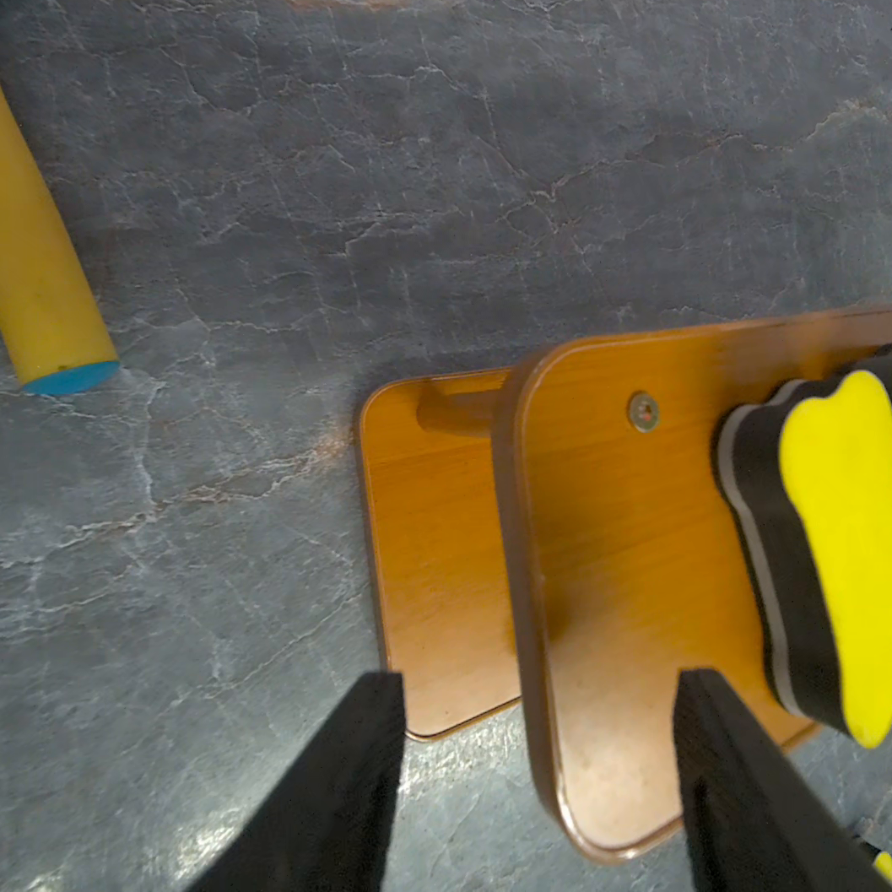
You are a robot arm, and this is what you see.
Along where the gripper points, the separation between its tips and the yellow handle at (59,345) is 91 millimeters.
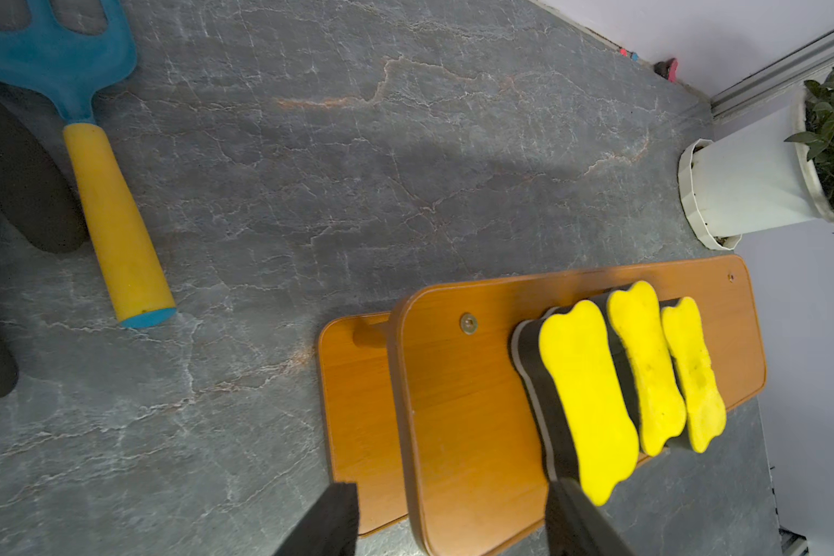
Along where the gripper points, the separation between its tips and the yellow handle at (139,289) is 105 millimeters.
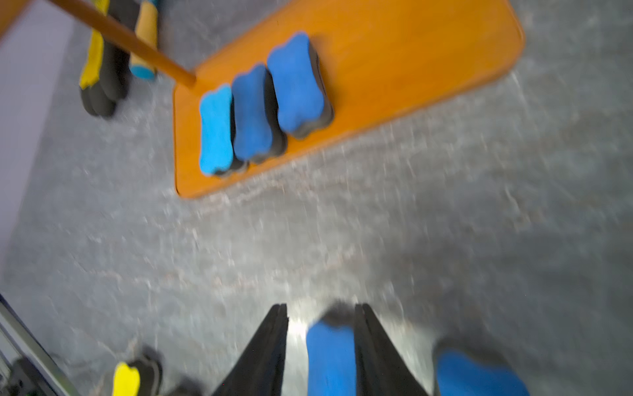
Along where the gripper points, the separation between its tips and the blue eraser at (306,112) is 97 millimeters.
